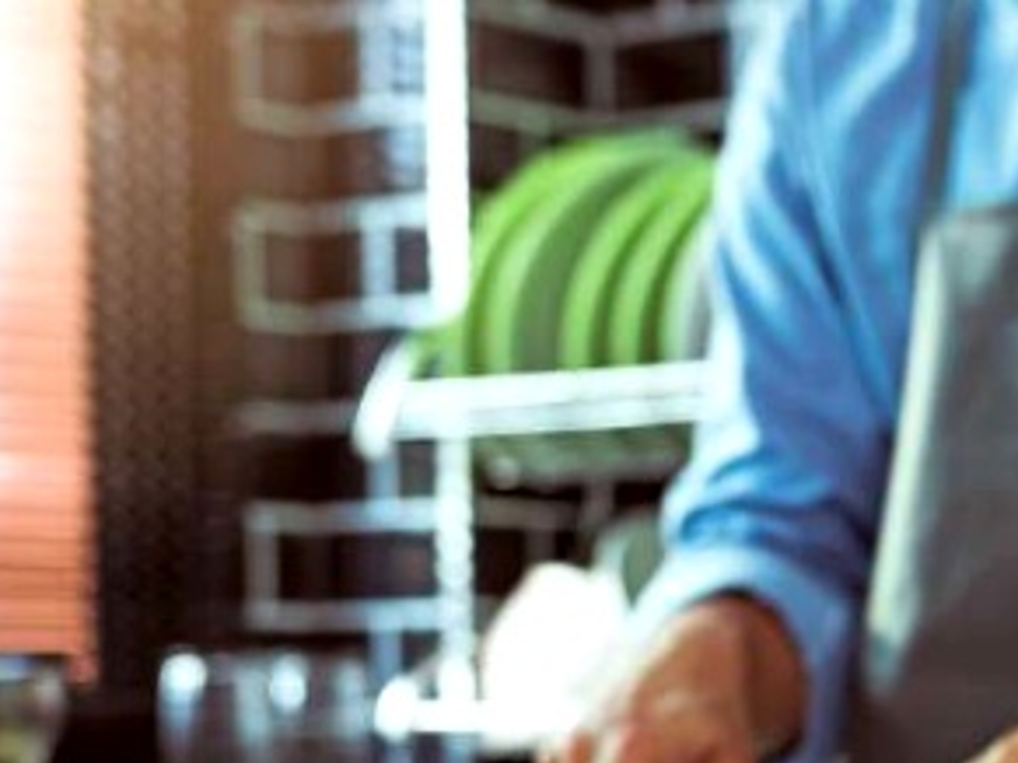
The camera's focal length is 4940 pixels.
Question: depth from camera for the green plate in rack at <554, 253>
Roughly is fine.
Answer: 11 feet

